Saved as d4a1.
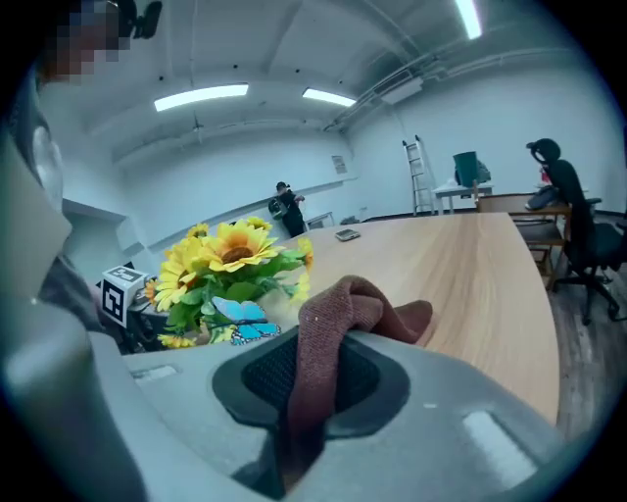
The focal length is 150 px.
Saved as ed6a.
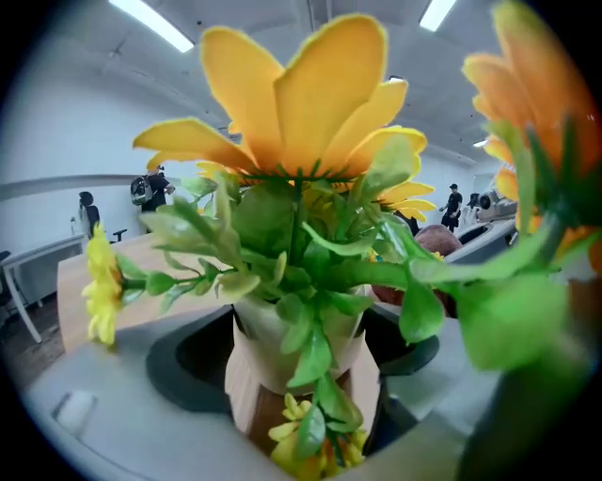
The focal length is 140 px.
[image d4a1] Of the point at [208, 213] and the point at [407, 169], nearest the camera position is the point at [208, 213].
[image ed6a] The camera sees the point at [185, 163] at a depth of 2.45m.
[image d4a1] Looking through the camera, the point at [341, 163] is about 4.02m away.
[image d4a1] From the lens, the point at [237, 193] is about 2.68m away.
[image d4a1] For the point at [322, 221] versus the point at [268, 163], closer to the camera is the point at [268, 163].
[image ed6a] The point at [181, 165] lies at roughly 2.33m from the camera.
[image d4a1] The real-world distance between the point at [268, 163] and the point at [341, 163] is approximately 2.22m.
